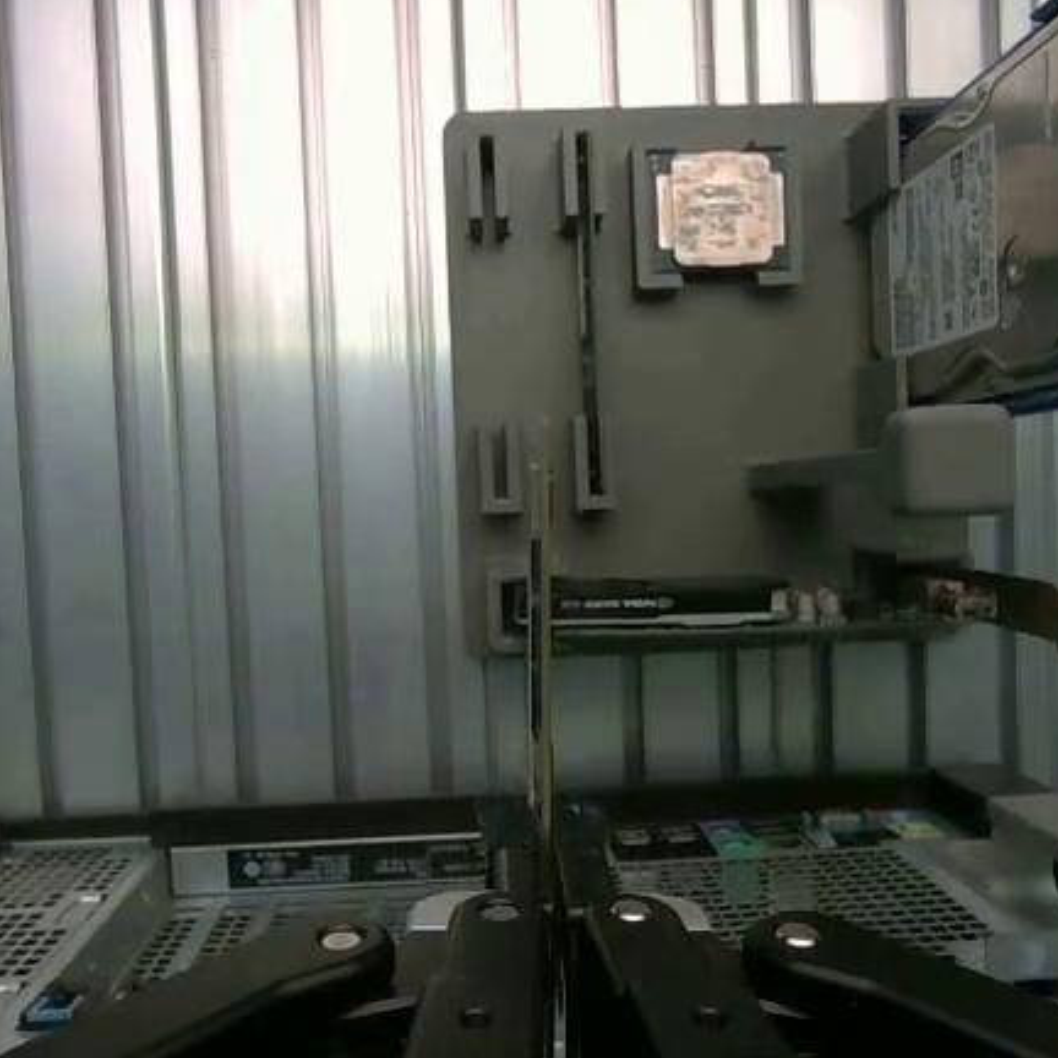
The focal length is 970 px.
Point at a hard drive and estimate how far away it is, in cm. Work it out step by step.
Location: (1024, 295)
Opposite edges: (1032, 36), (1037, 391)
Apparent size = √((1037 − 1032)² + (391 − 36)²) = 355 px
True size ≈ 9.9 cm
Distance from the camera = focal length × true size / apparent size = 970 × 9.9 / 355 = 27.1 cm
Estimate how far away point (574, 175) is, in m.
0.359
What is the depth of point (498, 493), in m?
0.372
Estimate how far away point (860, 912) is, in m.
0.296
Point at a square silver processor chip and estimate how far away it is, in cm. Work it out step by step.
Location: (718, 199)
Opposite edges: (661, 212), (783, 207)
Apparent size = √((783 − 661)² + (212 − 207)²) = 122 px
True size ≈ 4.8 cm
Distance from the camera = focal length × true size / apparent size = 970 × 4.8 / 122 = 38.2 cm
